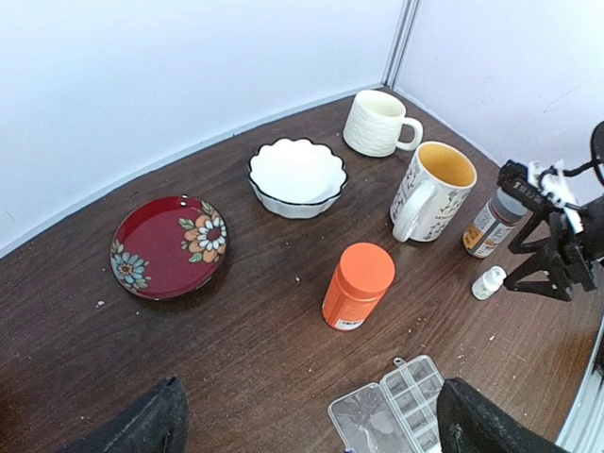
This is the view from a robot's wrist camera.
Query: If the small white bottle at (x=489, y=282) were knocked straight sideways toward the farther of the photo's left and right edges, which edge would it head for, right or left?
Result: left
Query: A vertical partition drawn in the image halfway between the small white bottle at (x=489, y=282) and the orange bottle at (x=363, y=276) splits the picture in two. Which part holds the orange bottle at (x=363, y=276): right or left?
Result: left
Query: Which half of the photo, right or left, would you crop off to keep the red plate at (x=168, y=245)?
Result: right
